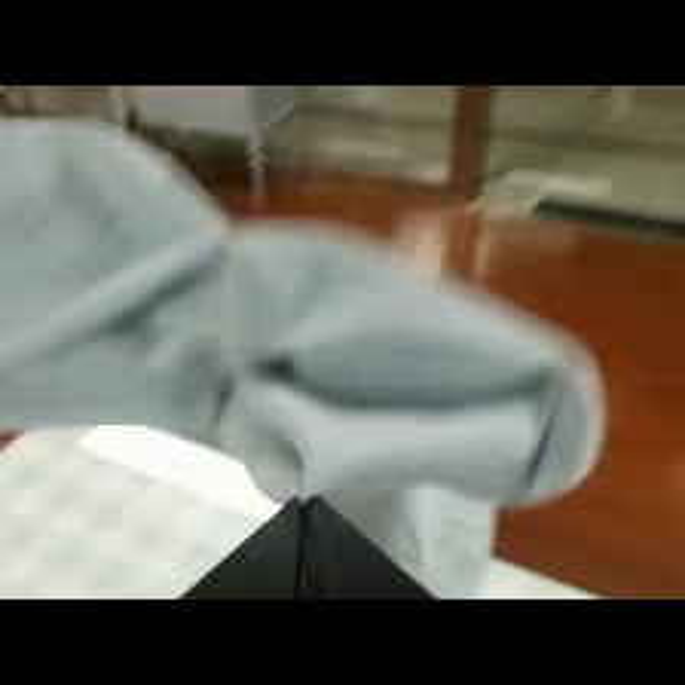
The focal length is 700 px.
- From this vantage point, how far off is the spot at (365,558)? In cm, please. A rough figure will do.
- 15 centimetres
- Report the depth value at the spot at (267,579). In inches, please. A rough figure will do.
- 6 inches
